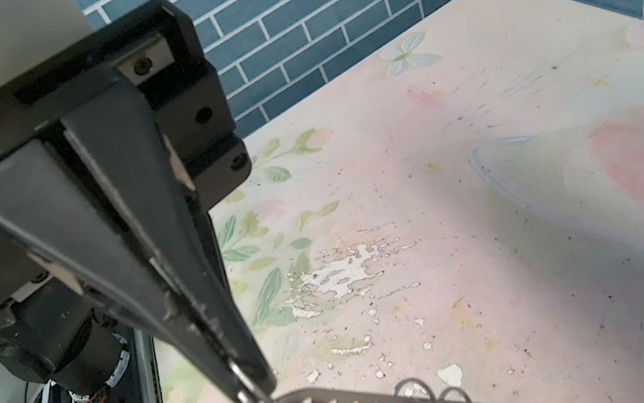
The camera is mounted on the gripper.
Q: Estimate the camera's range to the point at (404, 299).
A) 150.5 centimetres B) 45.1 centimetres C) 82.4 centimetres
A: B)
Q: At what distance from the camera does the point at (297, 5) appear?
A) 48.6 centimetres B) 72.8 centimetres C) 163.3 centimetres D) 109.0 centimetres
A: B)
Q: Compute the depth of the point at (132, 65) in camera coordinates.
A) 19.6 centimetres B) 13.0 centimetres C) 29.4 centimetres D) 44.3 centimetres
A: B)
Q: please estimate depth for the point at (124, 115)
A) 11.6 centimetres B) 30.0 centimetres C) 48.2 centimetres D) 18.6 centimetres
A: A)
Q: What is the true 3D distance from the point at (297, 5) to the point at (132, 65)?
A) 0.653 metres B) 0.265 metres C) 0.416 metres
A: A)
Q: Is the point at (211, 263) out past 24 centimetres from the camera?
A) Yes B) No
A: B)
